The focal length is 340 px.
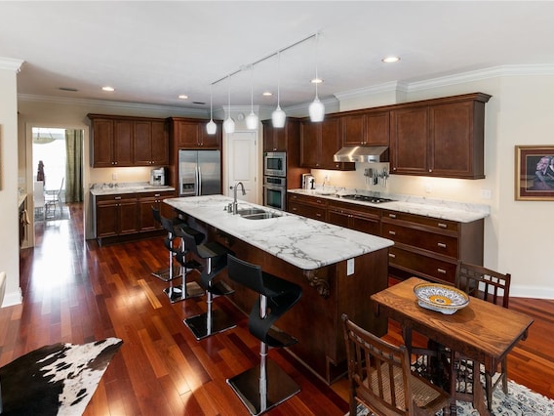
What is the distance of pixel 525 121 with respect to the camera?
391 cm

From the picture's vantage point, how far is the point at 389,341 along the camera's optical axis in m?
3.09

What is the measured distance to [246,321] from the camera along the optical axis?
352 cm

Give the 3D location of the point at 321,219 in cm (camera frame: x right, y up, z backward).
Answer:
(76, -19, -576)

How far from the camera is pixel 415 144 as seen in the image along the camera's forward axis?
4.57m

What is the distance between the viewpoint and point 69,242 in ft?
22.3

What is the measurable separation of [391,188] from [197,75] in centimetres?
327

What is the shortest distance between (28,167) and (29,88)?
1.47 m

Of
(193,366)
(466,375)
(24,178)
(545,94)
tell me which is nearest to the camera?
(466,375)

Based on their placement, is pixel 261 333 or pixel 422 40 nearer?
pixel 261 333

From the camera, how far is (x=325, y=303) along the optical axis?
8.31 ft

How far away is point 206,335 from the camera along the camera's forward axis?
3.22 meters

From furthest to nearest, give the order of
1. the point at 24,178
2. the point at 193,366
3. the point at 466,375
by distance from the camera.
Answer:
1. the point at 24,178
2. the point at 193,366
3. the point at 466,375

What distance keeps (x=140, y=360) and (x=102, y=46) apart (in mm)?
2930

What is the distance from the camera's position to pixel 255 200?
750 centimetres

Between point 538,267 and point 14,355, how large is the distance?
545cm

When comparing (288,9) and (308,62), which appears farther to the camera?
(308,62)

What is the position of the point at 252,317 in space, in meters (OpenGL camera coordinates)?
(-0.17, -0.75, -2.35)

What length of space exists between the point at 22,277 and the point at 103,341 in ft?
8.32

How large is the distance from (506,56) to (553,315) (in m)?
2.78

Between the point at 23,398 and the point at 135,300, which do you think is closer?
the point at 23,398

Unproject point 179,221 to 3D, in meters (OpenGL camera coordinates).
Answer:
(-1.34, -0.18, -4.77)

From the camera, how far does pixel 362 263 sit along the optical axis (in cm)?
260
